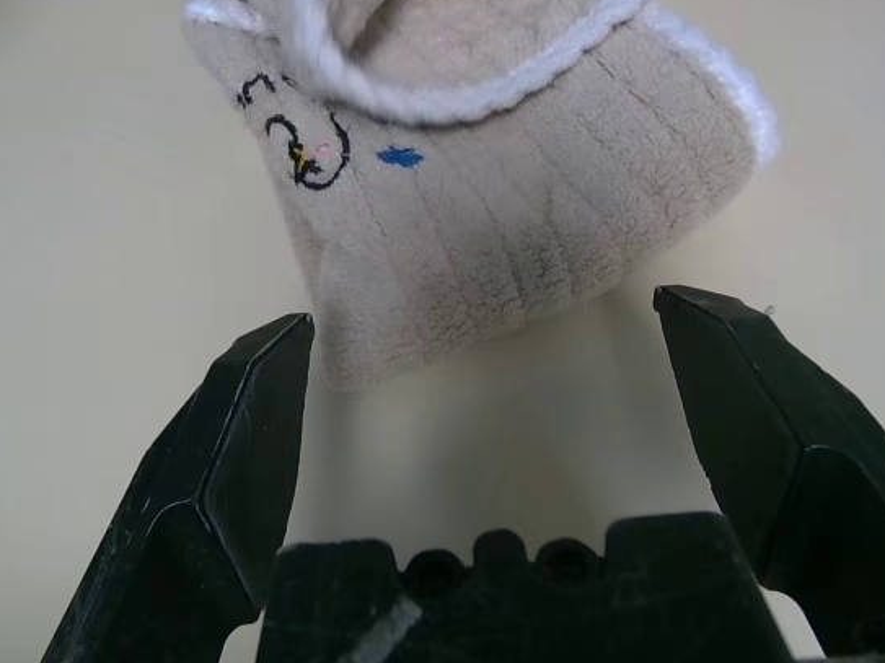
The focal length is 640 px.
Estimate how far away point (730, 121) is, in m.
0.168
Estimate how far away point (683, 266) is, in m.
0.167
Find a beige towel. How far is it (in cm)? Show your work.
Position in the image: (494, 162)
Edge pixels: (267, 166), (663, 10)
Size in the image = sqrt((663 - 267)^2 + (166 - 10)^2) = 426 px
Actual size: about 12.2 cm
Depth = focal length * actual size / size in the image = 640 * 12.2 / 426 = 18.3 cm
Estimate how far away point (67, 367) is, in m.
0.163
